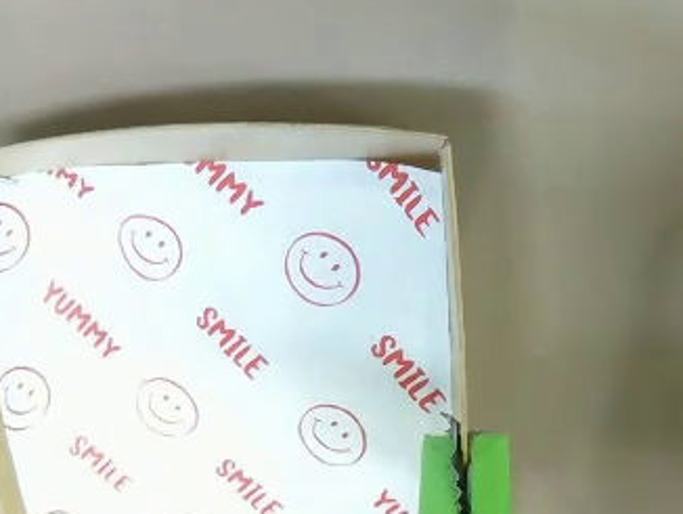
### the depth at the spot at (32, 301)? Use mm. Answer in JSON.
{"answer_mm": 179}

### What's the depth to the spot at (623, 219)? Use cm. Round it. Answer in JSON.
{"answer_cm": 15}

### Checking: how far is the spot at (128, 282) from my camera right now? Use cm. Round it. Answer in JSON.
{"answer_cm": 17}

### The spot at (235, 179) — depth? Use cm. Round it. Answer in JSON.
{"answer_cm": 16}

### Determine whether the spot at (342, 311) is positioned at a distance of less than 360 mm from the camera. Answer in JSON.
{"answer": true}

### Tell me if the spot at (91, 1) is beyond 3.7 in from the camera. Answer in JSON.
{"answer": true}

